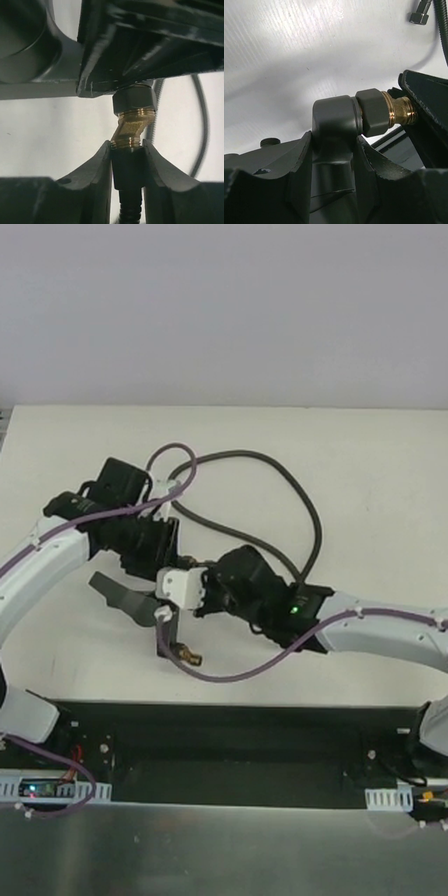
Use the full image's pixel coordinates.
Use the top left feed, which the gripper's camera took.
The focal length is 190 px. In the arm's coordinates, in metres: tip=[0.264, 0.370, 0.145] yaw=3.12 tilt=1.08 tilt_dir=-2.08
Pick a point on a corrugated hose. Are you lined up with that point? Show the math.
Corrugated hose: pixel (127, 218)
Spot straight below the gripper: (63, 136)
Offset right in the image ≈ -0.022 m, ignoring height (the point only appears right of the landing spot because of the viewpoint)
Offset up in the image ≈ -0.041 m
Image right, in the arm's axes = (cos(yaw), sin(yaw)) = (cos(3.12), sin(3.12)) = (-1.000, 0.022)
Image up, in the arm's axes = (-sin(yaw), cos(yaw)) = (-0.022, -1.000)
Move = offset right × image right + offset up × image up = -0.022 × (-1.000, 0.022) + (-0.041) × (-0.022, -1.000) = (0.023, 0.041) m
Goal = tip + move = (0.264, 0.370) + (0.023, 0.041) = (0.287, 0.411) m
Distance to move = √(0.023² + 0.041²) = 0.047 m
Lined up (within 0.02 m)? 0.047 ≥ 0.02, so no
